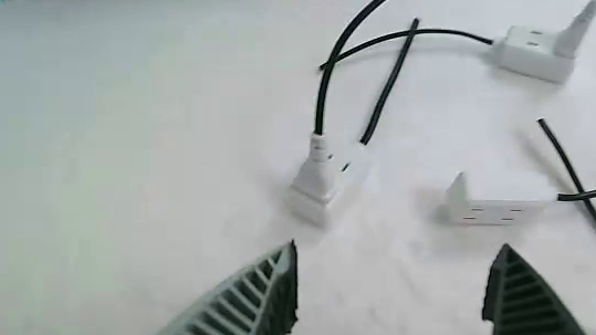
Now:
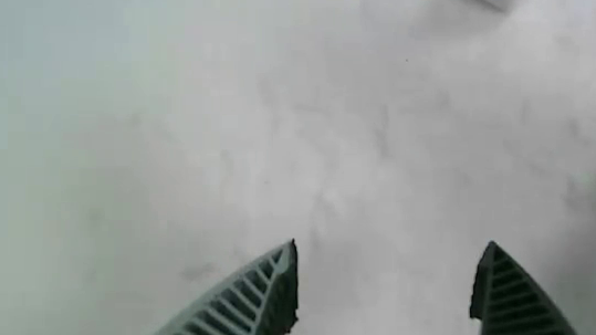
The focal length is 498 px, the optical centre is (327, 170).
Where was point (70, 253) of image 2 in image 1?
out of view
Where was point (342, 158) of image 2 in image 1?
out of view
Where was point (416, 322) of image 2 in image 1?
out of view
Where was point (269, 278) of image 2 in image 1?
on the gripper
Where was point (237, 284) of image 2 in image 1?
on the gripper
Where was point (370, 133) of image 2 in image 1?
hidden
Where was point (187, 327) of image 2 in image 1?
on the gripper
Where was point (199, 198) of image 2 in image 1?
out of view
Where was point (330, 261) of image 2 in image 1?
out of view
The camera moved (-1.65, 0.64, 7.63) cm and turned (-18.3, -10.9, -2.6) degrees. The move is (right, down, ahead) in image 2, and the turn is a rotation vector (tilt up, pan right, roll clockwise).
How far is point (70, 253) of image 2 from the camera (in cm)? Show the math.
Match in image 1: out of view, so can't triangulate
Depth ≈ 20.8 cm
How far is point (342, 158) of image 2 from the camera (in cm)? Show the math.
Match in image 1: out of view, so can't triangulate
Depth ≈ 19.5 cm
